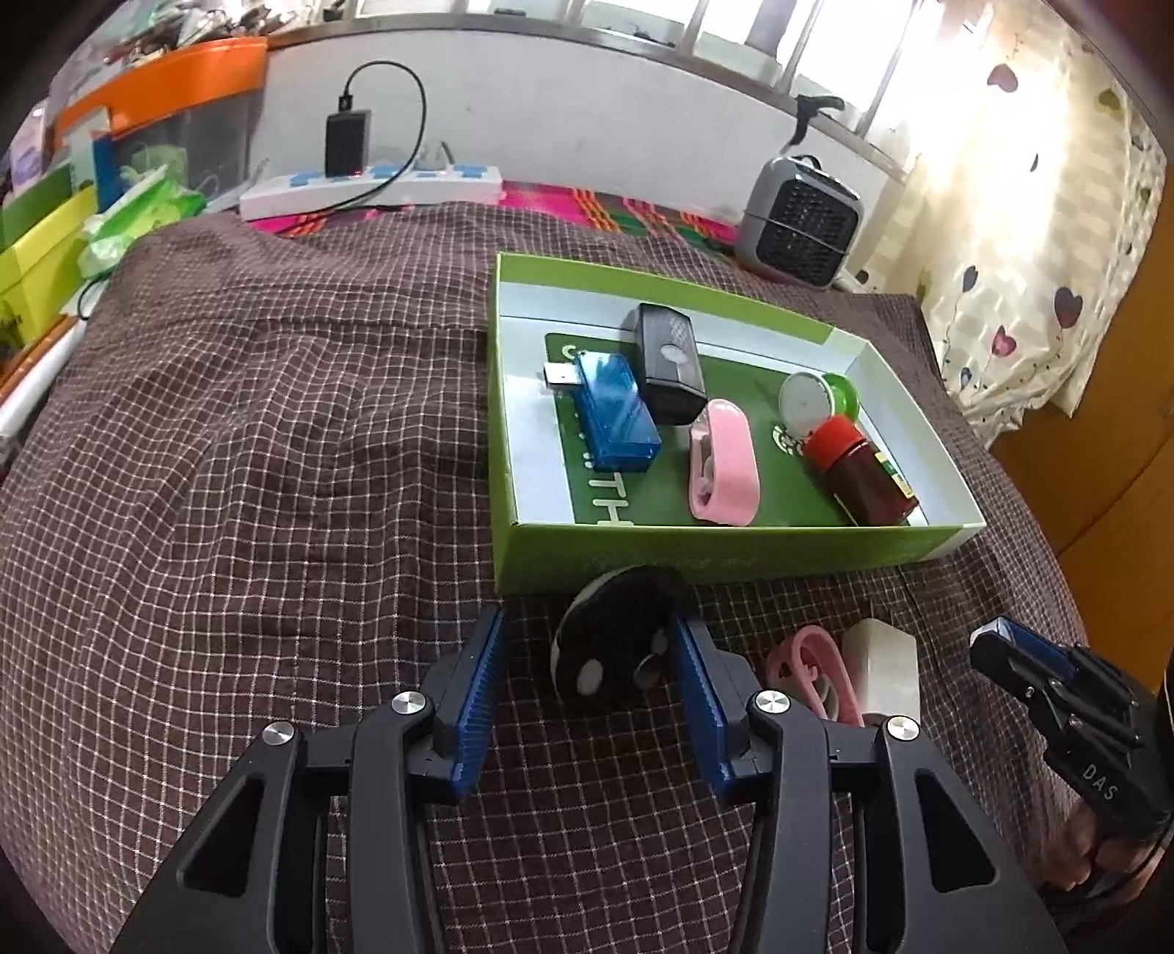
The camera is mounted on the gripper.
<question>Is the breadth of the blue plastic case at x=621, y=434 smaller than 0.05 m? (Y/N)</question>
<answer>Y.</answer>
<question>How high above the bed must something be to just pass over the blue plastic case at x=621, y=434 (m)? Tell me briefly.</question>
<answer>It reaches 0.021 m.</answer>
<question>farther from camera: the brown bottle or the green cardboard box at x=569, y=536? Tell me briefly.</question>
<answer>The brown bottle, by depth.</answer>
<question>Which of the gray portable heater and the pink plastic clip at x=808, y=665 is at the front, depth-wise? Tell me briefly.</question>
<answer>The pink plastic clip is nearer.</answer>
